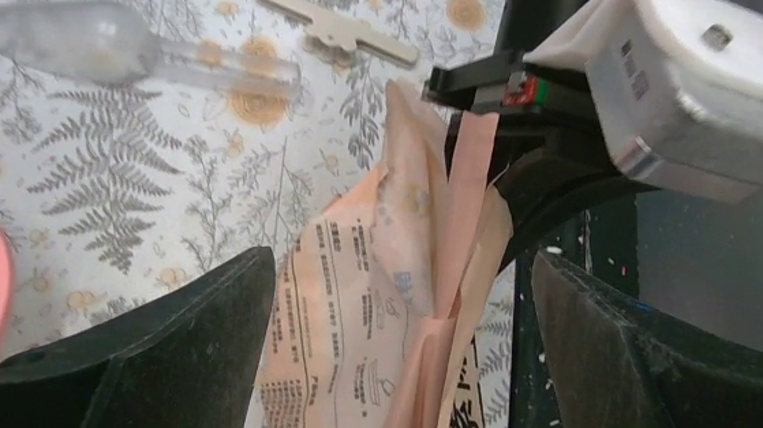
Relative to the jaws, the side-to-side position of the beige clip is 63 mm left.
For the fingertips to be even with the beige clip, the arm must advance 314 mm.
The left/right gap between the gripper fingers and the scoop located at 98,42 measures 223 mm left.
